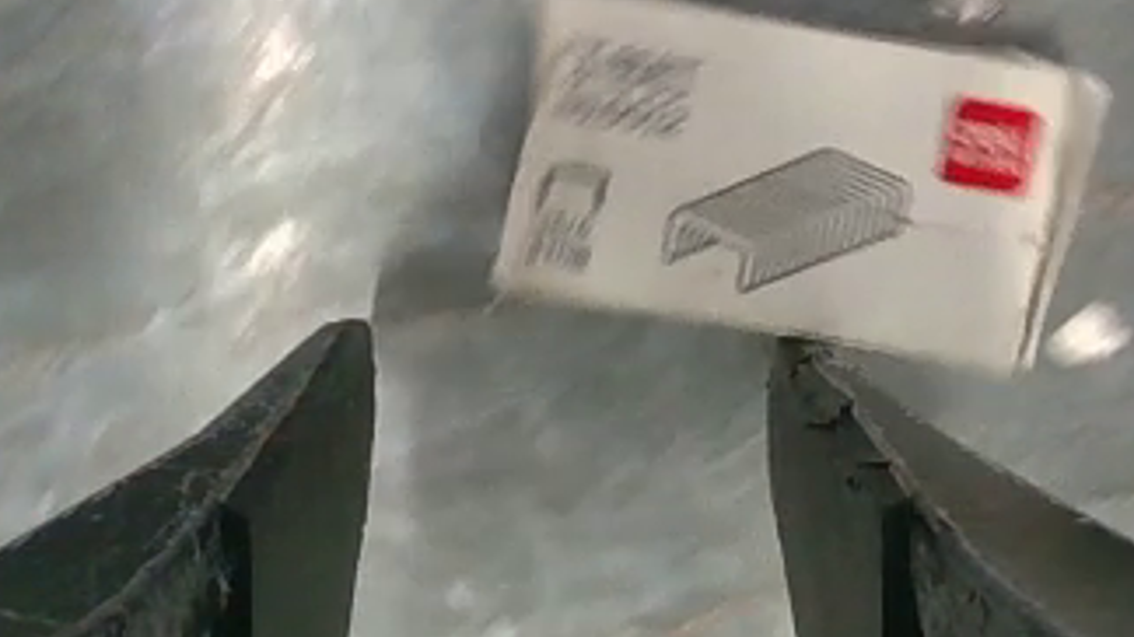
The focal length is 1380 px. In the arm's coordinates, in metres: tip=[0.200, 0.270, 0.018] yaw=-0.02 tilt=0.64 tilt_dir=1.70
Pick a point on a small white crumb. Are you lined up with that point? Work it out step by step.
Small white crumb: at (1093, 334)
Spot straight below the gripper: (573, 336)
Offset right in the image ≈ 0.059 m
Offset up in the image ≈ 0.002 m
Image right, in the arm's axes = (cos(yaw), sin(yaw)) = (cos(-0.02), sin(-0.02)) = (1.000, -0.020)
Image up, in the arm's axes = (-sin(yaw), cos(yaw)) = (0.020, 1.000)
Move = offset right · image right + offset up · image up = 0.059 · (1.000, -0.020) + 0.002 · (0.020, 1.000) = (0.059, 0.001) m
New position = tip + move = (0.200, 0.270) + (0.059, 0.001) = (0.259, 0.271) m
Distance to move = √(0.059² + 0.001²) = 0.059 m
Lined up (within 0.02 m)? 0.059 ≥ 0.02, so no
